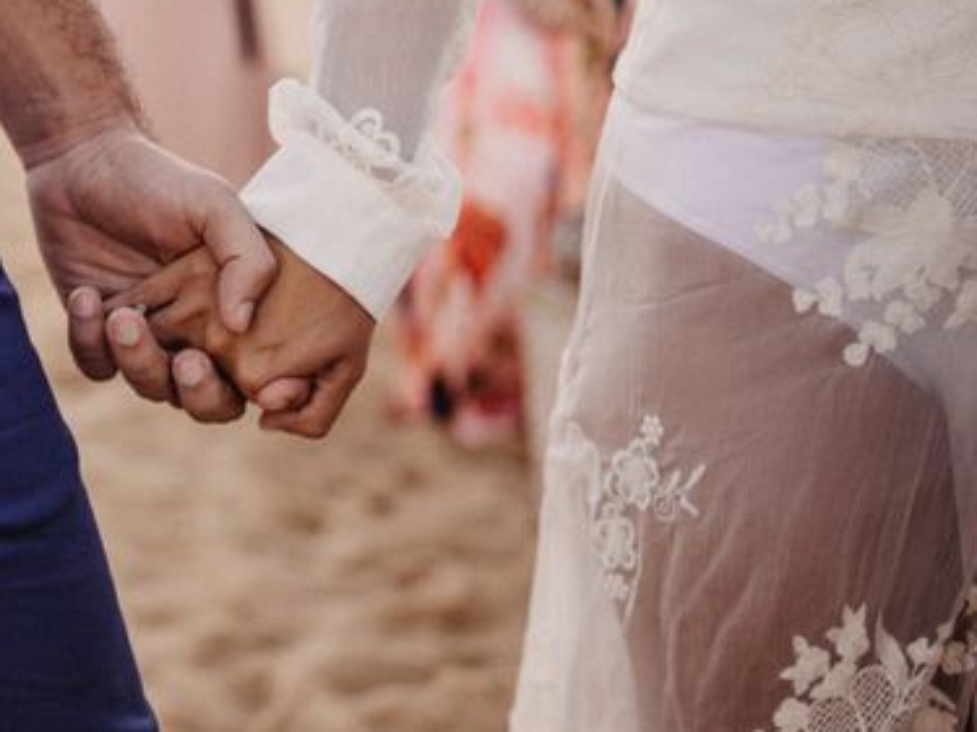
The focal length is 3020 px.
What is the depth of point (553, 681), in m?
1.379
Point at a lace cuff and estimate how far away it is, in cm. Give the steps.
Pixel: (350, 196)
Edge pixels: (272, 121), (420, 259)
Size in the image = √((420 − 272)² + (259 − 121)²) = 202 px
Physical size ≈ 9.0 cm
Distance from the camera = focal length × physical size ÷ size in the image = 3020 × 9.0 ÷ 202 = 134.6 cm
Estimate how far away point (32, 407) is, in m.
1.154
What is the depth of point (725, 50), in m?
1.238
